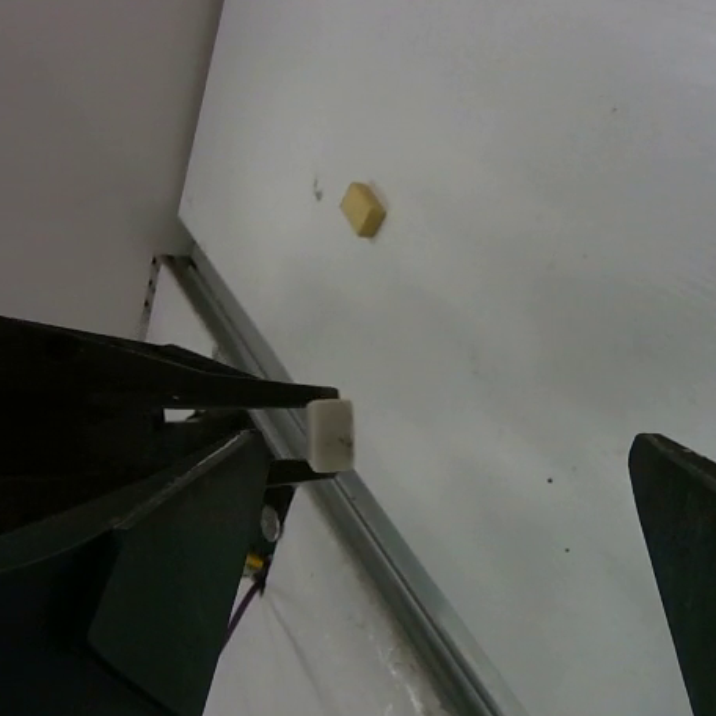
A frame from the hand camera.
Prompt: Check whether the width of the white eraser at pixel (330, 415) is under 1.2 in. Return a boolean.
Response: true

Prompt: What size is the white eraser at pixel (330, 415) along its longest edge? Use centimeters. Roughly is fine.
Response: 2 cm

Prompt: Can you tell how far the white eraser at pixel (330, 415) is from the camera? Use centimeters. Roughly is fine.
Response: 18 cm

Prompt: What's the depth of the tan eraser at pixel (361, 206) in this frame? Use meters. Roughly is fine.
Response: 0.40 m

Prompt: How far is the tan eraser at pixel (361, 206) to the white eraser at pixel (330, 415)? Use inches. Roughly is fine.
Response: 10 in

